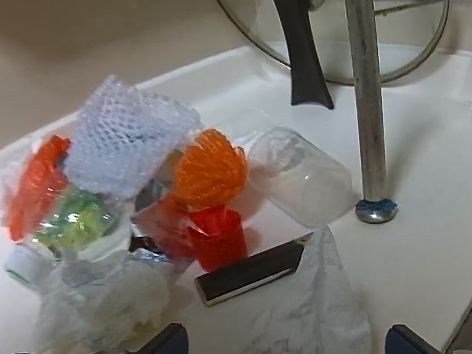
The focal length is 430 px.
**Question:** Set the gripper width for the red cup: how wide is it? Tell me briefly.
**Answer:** Looks like 1.4 inches.

